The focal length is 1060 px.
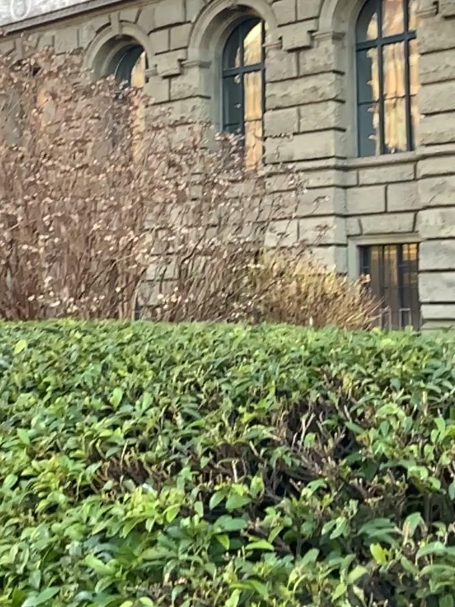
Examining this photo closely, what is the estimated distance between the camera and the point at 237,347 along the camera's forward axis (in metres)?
4.05

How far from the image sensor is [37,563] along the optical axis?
2.97m

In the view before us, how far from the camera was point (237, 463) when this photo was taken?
3.13 m

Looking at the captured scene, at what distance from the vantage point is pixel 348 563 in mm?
2518

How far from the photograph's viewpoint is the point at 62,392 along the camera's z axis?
3.95 metres

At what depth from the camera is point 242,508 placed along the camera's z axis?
2913 millimetres

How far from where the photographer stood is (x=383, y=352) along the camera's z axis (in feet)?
12.3
